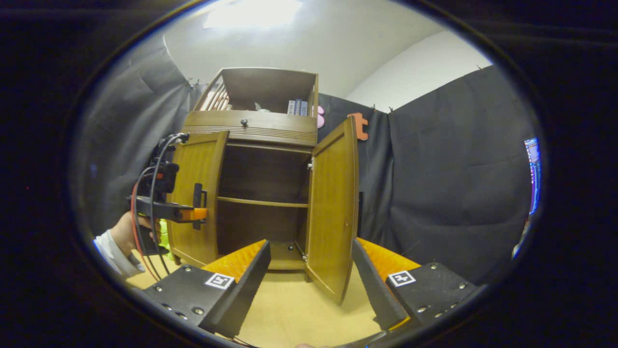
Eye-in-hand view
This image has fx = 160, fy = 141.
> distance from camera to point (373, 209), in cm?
Depth: 101.2 centimetres.
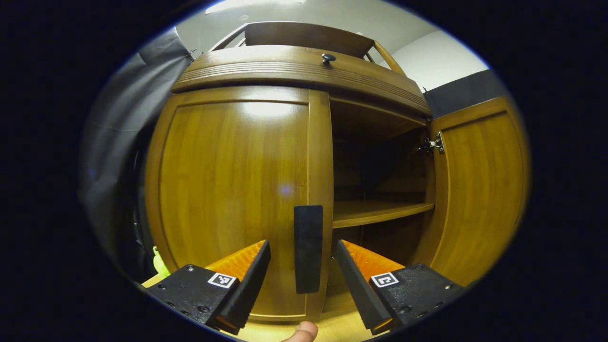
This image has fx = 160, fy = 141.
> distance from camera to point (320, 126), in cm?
Depth: 19.2 centimetres.
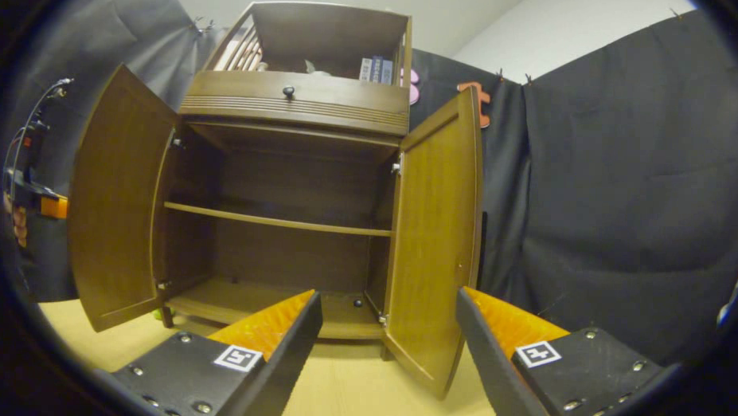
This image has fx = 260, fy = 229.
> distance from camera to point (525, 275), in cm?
Depth: 96.5 centimetres.
